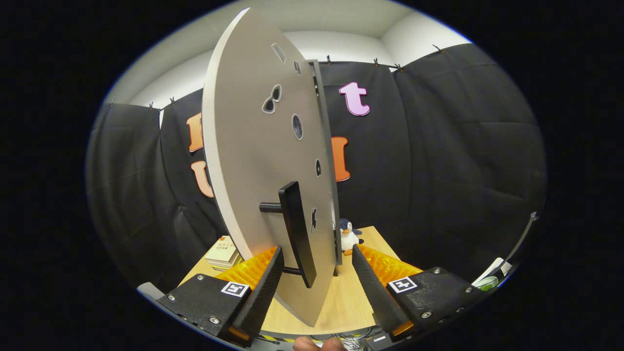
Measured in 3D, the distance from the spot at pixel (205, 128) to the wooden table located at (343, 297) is 69.3 cm.
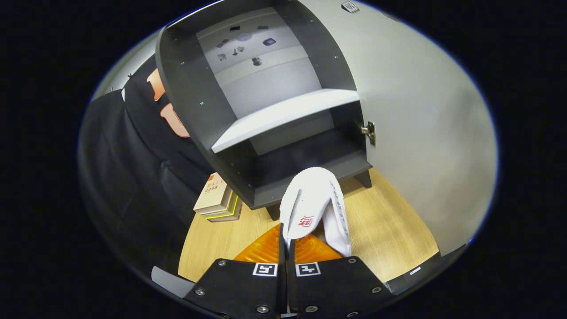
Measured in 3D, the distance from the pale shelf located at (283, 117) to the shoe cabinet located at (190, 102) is 21.1 cm.
